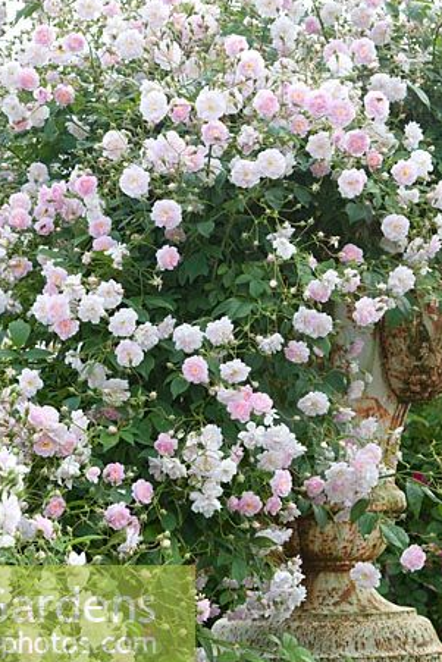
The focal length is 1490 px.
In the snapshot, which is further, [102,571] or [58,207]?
[58,207]

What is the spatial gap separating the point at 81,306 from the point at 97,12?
69 cm

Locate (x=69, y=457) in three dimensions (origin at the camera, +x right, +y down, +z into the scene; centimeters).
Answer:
(-25, 21, 243)

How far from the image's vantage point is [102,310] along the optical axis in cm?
257

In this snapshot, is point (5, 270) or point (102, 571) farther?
point (5, 270)

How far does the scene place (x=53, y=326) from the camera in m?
2.62

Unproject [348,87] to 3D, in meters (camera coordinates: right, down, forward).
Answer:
(0.23, -0.44, 2.70)

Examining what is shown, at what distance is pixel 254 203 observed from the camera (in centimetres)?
276

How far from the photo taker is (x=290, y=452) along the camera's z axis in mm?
2548

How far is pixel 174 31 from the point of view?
285 cm

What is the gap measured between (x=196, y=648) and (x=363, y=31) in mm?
1250

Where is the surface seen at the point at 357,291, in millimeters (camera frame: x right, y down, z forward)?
(251, -73, 2741)

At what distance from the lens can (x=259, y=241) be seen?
107 inches

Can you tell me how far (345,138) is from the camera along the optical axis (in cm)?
266

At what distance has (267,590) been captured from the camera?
106 inches

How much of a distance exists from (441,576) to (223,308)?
11.1 feet

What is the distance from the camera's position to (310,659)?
2.53 meters

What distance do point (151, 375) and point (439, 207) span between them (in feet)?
2.03

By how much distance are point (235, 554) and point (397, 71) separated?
1.01 metres

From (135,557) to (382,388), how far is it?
0.72 m

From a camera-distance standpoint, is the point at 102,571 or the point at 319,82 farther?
the point at 319,82
